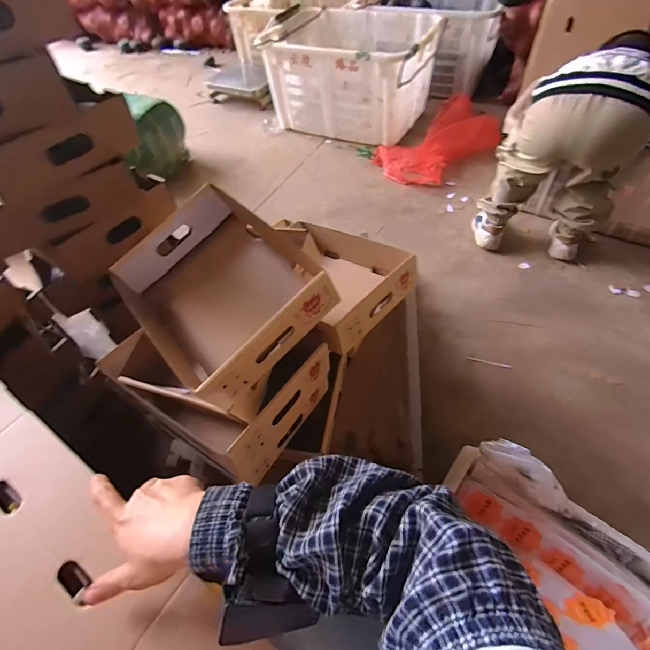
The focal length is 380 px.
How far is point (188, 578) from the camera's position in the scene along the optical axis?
354 mm

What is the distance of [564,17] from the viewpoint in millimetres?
1320

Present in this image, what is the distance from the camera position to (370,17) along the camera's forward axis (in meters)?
1.56

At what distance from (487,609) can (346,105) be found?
1.66 metres

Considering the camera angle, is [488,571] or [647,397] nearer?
[488,571]

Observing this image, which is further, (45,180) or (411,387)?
(411,387)

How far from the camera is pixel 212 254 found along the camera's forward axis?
0.66 meters

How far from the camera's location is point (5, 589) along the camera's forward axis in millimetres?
367

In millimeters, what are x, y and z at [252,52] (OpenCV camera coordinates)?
(-381, -1421, 1989)

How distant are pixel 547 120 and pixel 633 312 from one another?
0.55 m

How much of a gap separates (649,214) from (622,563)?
37.27 inches

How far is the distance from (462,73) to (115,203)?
5.343 ft

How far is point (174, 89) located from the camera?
2.07 m

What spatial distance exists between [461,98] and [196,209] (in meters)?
1.48

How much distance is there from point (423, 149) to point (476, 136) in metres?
0.26

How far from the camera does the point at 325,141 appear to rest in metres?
1.67

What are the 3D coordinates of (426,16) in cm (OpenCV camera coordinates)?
(39.4, -119.3, 147.4)

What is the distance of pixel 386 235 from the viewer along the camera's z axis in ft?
4.03

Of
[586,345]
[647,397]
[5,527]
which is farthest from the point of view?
[586,345]

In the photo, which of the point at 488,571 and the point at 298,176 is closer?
the point at 488,571

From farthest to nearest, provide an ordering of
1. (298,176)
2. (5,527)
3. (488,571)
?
(298,176), (5,527), (488,571)

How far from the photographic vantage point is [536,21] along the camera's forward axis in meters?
1.48

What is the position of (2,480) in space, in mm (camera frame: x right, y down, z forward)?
(-359, 174, 425)
